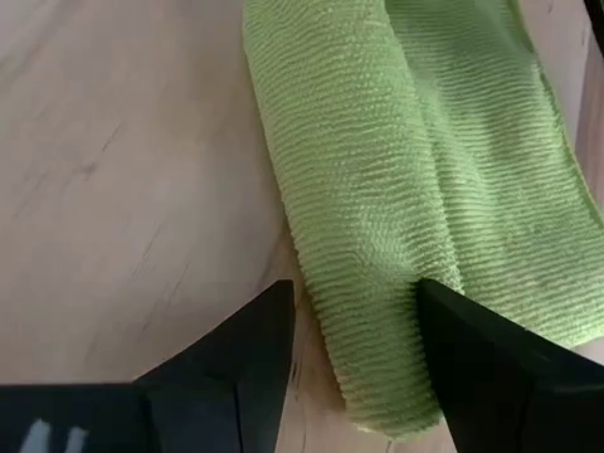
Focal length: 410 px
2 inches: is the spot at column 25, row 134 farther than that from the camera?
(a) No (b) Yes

b

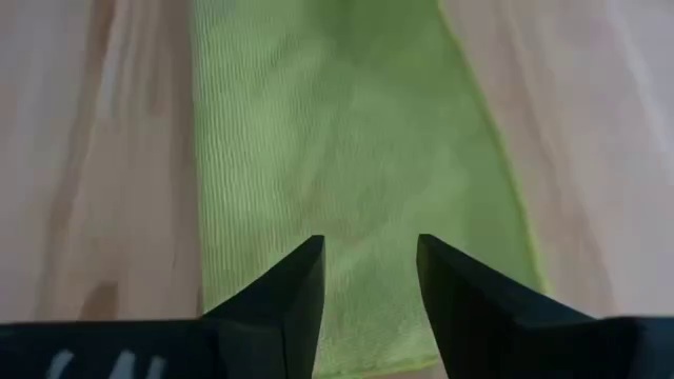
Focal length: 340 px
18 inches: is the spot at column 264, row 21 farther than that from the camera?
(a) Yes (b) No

b

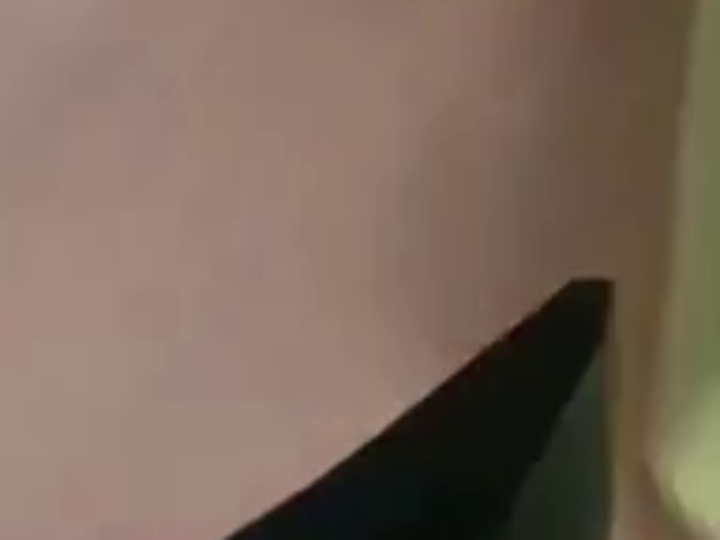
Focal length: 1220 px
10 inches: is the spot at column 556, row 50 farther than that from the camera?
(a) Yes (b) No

b

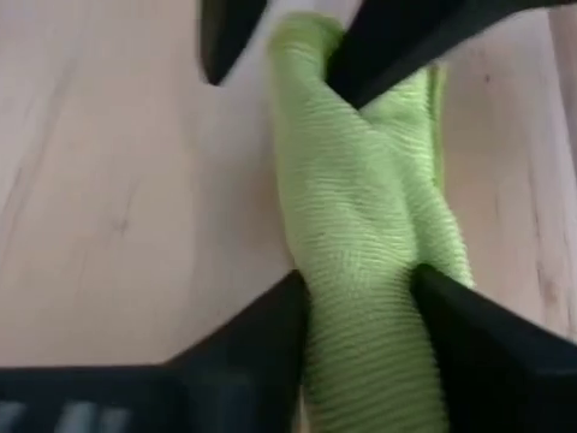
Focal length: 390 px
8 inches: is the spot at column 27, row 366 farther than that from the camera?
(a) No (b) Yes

a

